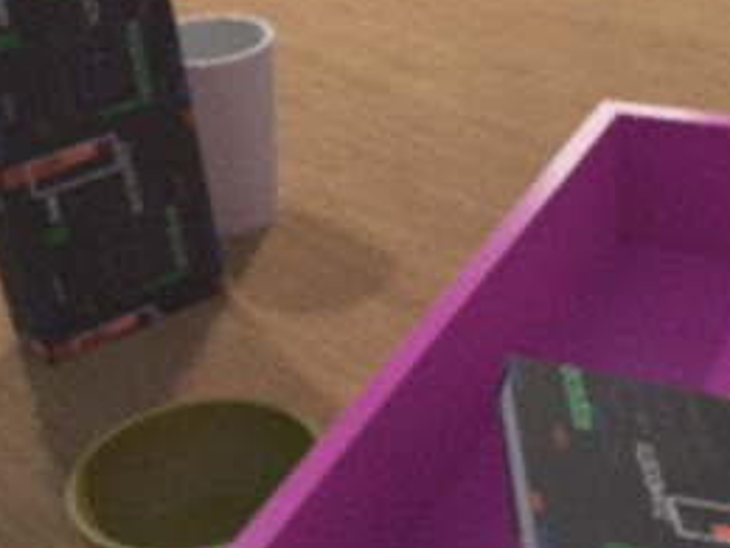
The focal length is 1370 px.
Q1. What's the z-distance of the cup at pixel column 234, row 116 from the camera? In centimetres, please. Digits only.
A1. 71.5

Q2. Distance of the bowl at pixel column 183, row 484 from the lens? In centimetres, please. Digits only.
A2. 55.2

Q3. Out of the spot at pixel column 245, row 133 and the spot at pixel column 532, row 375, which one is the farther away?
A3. spot at pixel column 245, row 133

